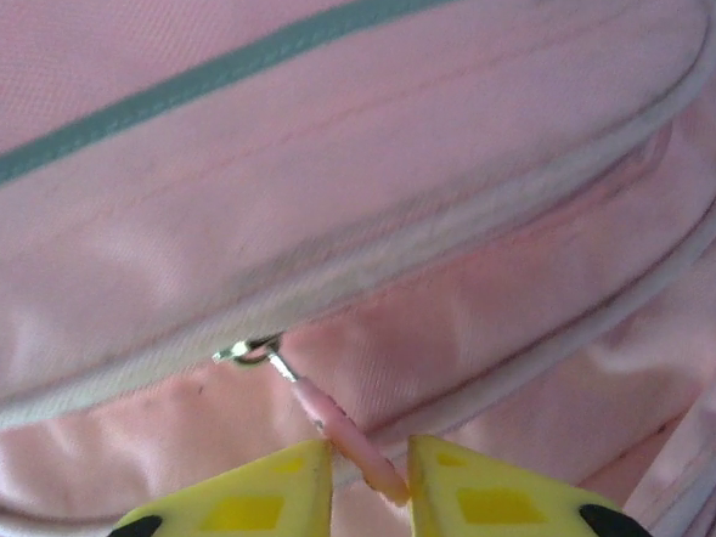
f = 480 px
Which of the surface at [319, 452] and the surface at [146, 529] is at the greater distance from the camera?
surface at [319, 452]
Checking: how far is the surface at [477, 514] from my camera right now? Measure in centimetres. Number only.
6.9
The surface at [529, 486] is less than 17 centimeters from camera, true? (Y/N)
Y.
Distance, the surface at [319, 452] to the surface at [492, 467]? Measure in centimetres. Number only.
3.0
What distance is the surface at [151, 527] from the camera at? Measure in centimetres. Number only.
6.1
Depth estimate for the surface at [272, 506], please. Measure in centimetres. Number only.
6.8
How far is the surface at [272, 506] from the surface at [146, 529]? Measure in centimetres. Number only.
1.7
